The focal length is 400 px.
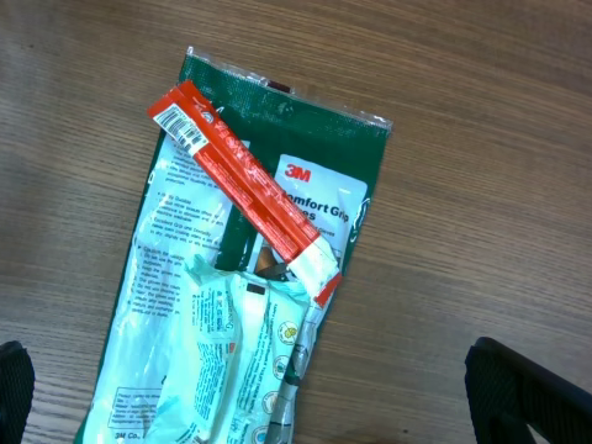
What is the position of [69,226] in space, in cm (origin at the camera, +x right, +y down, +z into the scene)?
(-13.8, 0.3, 23.2)

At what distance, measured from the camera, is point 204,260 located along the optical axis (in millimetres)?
232

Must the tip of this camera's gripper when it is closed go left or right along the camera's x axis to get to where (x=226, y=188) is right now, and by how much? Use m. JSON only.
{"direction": "left", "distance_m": 0.030}

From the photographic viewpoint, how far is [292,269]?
0.23m

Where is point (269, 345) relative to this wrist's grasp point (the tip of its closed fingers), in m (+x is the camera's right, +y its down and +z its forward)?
(-0.005, 0.033, 0.121)

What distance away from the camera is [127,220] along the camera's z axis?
239 millimetres

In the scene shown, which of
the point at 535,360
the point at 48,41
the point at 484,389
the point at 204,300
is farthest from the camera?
the point at 535,360

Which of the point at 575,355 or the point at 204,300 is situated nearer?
the point at 204,300

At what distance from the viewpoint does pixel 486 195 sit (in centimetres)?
29.1

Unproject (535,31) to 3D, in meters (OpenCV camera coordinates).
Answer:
(0.172, -0.137, 0.303)

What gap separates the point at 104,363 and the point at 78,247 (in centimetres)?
7.1

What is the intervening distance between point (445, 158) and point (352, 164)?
7.1cm

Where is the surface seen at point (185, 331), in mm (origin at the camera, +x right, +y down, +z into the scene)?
(-64, 63, 225)

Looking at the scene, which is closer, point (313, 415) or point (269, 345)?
point (269, 345)

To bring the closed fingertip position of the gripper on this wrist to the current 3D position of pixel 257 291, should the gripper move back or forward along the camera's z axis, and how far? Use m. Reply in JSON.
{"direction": "forward", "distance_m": 0.126}

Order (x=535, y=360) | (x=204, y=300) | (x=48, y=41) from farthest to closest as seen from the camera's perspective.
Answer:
(x=535, y=360)
(x=48, y=41)
(x=204, y=300)

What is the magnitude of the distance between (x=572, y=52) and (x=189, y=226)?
0.30 meters

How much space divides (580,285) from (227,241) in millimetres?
256

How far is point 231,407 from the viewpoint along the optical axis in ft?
0.69

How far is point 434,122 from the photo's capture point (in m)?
0.28

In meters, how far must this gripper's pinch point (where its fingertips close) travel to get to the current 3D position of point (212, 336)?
0.12

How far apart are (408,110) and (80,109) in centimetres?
21.3

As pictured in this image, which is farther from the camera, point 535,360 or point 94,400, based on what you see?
point 535,360

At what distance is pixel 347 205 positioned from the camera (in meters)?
0.26

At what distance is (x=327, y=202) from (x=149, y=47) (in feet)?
0.49

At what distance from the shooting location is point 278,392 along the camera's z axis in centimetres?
21.3

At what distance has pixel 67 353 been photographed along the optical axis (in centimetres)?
23.0
